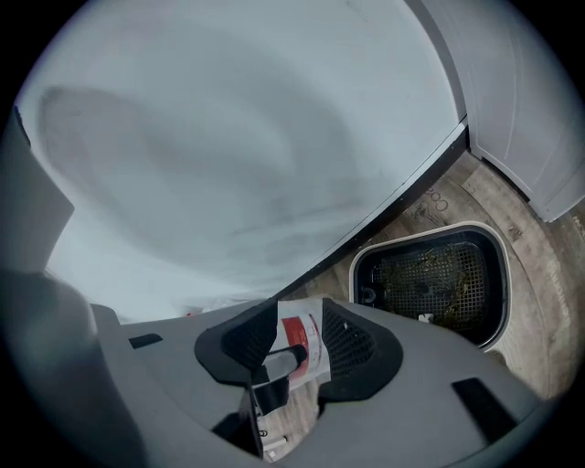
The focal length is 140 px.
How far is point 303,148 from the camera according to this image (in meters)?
0.185

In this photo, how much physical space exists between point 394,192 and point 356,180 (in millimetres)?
132

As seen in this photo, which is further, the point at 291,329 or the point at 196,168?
the point at 291,329

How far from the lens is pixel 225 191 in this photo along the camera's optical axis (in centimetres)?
21.0

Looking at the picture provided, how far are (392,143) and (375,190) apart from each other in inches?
4.32

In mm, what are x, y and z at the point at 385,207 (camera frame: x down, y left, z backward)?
(-71, -241, -334)

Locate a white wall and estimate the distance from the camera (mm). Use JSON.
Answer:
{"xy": [228, 137], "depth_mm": 150}

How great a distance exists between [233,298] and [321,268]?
0.485 metres

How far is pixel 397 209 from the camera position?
1.172 ft

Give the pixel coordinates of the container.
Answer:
[430, 283]

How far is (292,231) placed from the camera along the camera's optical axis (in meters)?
0.332

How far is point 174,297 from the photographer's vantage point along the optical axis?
50.6 cm

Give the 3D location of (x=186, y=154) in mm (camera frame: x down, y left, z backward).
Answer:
(-112, 153, -146)

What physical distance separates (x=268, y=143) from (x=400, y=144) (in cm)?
23.8

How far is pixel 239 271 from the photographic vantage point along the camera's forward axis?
429mm

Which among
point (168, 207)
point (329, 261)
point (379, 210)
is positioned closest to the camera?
point (168, 207)

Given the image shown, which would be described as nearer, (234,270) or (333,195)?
(333,195)

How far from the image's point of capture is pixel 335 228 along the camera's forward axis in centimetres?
36.3

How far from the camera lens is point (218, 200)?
220mm
